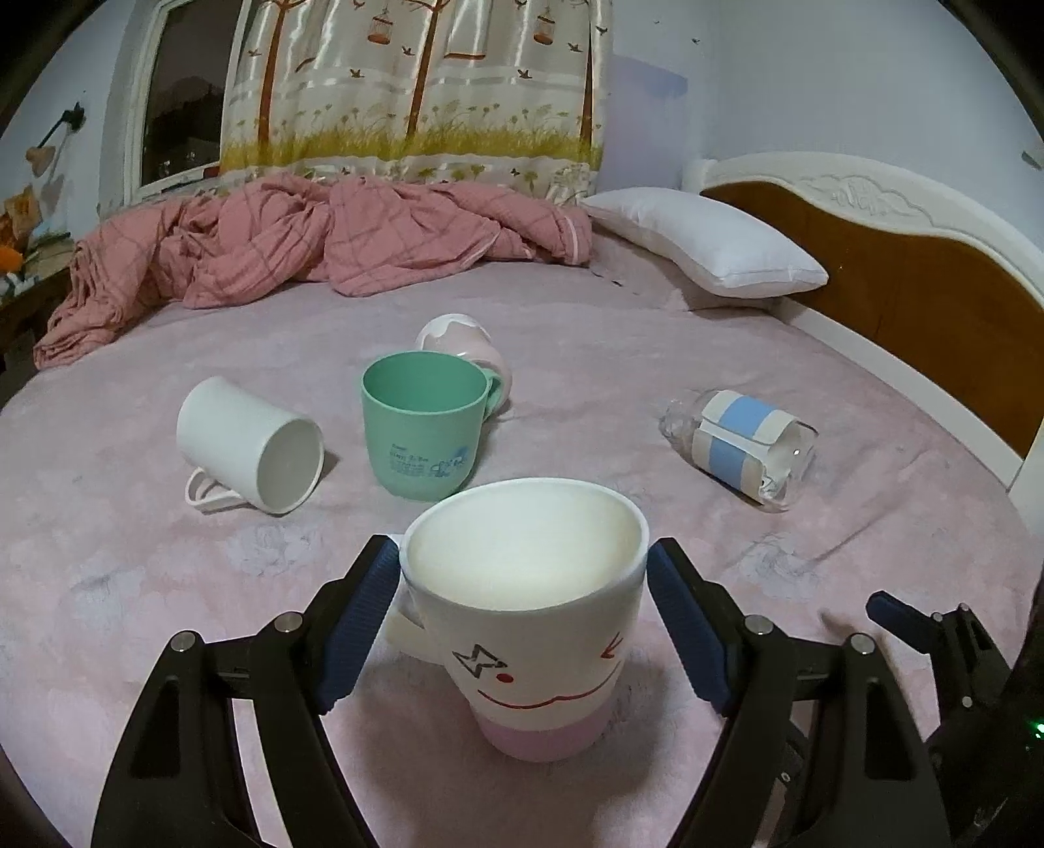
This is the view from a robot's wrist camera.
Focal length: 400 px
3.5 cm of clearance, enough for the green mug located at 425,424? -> nope
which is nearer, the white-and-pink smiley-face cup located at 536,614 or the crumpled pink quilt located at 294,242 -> the white-and-pink smiley-face cup
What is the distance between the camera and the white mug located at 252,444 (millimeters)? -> 218 mm
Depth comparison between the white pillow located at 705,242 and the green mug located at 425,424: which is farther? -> the white pillow
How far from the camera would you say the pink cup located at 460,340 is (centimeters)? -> 35.3 cm
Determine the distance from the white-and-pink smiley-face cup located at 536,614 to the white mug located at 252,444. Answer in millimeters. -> 222 mm
